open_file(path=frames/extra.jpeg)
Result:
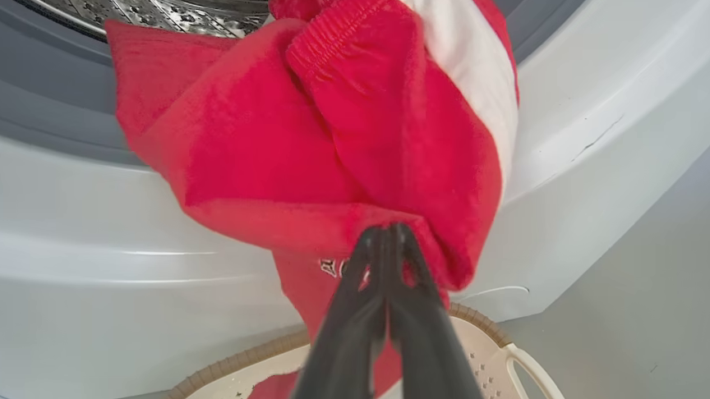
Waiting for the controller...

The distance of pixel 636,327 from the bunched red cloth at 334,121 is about 21 in.
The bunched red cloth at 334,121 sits 6 in from the camera.
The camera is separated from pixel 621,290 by 20 in.
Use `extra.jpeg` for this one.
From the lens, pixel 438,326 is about 3 in away.
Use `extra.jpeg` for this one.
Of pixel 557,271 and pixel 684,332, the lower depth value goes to pixel 557,271.
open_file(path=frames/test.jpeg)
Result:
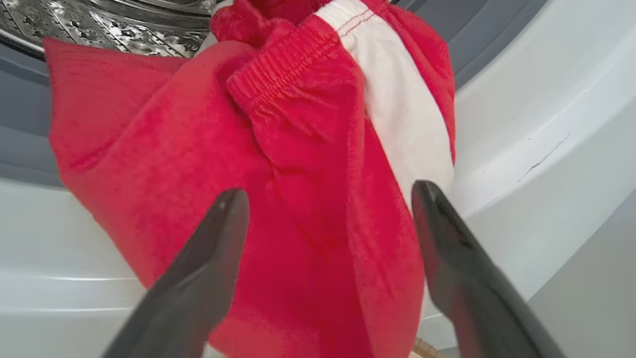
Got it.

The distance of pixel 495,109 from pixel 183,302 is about 8 in.
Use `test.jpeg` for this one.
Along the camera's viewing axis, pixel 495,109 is 9 in out.
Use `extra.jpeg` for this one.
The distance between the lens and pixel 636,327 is 19 in.
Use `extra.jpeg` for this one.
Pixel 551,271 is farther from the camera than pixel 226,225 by 10 in.
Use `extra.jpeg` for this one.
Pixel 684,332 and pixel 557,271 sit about 10 in from each other.
